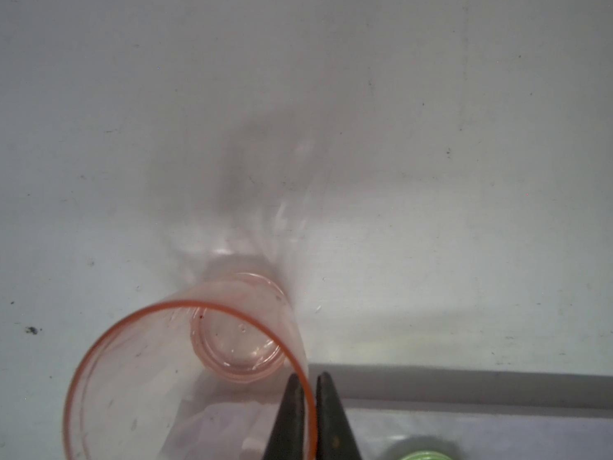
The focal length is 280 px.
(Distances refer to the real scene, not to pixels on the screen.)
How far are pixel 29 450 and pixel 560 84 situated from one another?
354 millimetres

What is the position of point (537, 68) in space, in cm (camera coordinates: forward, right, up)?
(15.0, 12.6, 8.2)

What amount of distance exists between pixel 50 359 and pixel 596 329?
31.1 centimetres

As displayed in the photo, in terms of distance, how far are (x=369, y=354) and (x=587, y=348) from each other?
12.7 cm

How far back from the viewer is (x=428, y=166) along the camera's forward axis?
0.15 meters

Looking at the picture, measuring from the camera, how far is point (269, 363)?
0.16 meters

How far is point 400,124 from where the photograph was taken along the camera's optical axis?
0.496 ft

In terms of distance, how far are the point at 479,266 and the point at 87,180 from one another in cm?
22.0

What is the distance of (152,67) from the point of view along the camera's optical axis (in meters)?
0.15

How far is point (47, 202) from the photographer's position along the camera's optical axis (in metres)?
0.15

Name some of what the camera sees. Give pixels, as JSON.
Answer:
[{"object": "pink glass", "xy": [188, 394]}]

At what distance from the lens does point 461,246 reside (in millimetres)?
156

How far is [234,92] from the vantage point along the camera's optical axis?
0.15 m

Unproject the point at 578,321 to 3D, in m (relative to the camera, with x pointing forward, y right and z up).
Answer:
(0.160, 0.156, -0.049)

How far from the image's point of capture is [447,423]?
0.16m
